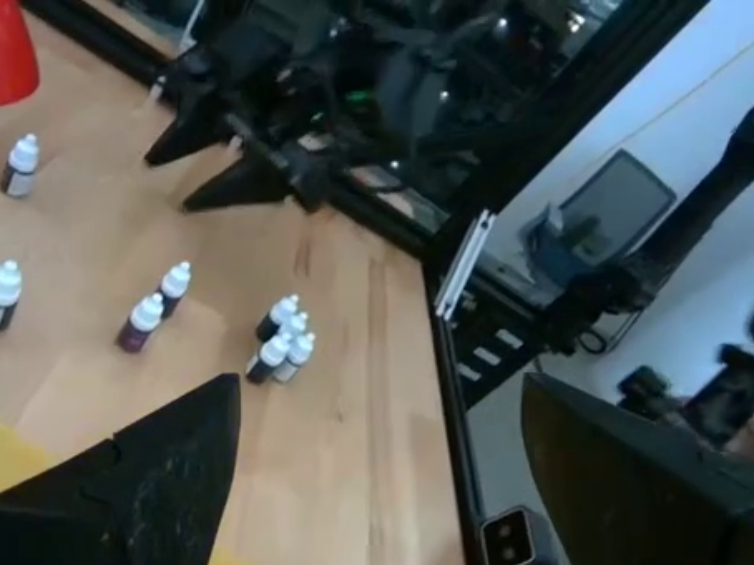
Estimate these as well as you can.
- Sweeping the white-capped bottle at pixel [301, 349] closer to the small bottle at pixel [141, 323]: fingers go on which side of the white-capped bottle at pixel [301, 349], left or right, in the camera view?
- right
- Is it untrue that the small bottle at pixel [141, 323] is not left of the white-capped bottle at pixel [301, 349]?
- yes
